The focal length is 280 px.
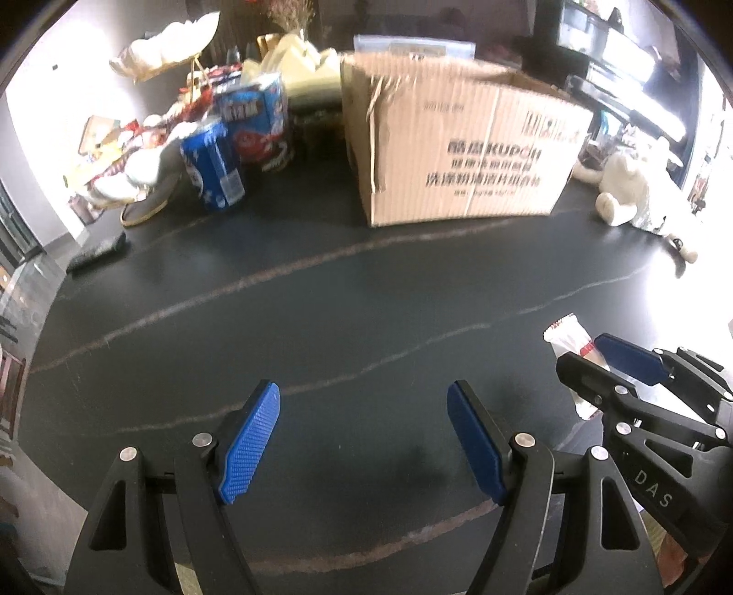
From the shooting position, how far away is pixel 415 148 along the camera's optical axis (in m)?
0.195

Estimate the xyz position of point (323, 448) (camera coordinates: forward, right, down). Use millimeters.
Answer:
(167, -26, 89)

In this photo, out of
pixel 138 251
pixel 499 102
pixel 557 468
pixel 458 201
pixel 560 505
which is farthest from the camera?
pixel 138 251

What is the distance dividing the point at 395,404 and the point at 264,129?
338 millimetres

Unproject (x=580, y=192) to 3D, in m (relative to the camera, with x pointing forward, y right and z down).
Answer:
(0.323, 0.351, -0.192)

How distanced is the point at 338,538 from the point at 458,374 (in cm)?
14.1

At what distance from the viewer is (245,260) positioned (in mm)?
256

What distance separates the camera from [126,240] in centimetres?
29.9

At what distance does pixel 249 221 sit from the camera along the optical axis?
287mm

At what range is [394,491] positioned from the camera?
0.491 ft

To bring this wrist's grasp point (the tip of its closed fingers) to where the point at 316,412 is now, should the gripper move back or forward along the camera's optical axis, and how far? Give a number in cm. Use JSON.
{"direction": "forward", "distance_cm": 4.9}

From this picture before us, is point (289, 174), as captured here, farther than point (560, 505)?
Yes

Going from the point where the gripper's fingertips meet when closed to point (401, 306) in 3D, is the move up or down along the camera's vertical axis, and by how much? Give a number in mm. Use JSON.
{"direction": "up", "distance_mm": 38}

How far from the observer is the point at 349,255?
0.251m

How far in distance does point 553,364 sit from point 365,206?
0.228 meters

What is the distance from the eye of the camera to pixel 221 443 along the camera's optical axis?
0.240 ft

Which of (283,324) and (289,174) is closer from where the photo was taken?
(283,324)

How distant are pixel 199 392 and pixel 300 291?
4.67 inches

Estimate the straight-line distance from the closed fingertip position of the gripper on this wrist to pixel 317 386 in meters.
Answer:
0.069

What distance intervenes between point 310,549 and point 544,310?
0.260 m

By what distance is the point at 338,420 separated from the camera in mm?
176

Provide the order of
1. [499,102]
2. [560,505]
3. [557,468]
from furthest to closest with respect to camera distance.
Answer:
[499,102]
[560,505]
[557,468]

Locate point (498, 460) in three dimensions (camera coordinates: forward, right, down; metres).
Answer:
(0.068, 0.040, 0.044)

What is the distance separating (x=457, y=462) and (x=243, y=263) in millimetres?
248

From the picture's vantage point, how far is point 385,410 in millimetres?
179

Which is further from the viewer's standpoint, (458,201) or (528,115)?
(458,201)

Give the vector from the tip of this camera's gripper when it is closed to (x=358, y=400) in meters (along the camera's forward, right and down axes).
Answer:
(0.053, -0.003, 0.025)
